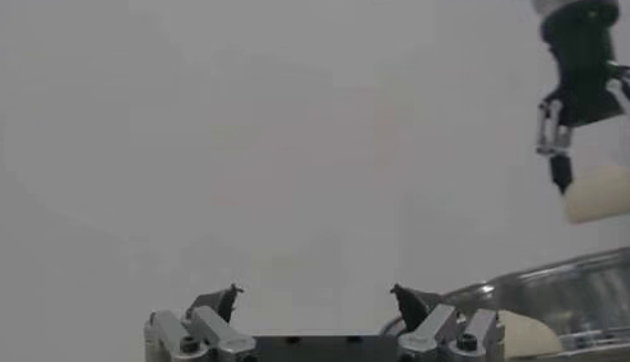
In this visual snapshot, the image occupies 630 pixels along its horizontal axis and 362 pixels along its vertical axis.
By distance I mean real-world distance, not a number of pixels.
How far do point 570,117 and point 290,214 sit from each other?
1.242 feet

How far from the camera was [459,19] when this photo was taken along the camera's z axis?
31.14 inches

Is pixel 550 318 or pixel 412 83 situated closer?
pixel 550 318

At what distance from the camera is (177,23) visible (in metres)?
0.655

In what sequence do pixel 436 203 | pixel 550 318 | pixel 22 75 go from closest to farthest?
pixel 550 318 → pixel 22 75 → pixel 436 203

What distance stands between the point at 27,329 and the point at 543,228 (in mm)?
821

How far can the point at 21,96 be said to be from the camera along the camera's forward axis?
0.576m

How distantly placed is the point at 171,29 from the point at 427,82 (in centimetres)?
43.6

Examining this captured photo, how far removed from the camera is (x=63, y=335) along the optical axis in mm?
534

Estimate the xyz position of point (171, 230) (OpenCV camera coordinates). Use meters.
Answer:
(-0.208, 0.071, 0.594)

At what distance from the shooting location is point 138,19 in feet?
2.099

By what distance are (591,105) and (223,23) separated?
51.8 centimetres

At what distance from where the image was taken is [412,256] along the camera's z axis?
2.226 feet

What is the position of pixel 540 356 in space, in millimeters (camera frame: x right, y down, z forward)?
(108, 84, 202)

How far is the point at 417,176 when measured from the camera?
2.324 ft

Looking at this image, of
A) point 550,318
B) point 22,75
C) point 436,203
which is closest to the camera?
point 550,318

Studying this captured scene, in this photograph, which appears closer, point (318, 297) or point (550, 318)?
point (550, 318)

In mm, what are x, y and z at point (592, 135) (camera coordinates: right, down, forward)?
(529, -86, 827)

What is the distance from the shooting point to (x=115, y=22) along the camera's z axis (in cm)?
63.0

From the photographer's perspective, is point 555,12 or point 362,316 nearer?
point 555,12

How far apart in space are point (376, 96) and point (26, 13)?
21.66 inches

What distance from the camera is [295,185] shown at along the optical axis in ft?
2.140

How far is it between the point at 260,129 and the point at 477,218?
393 mm
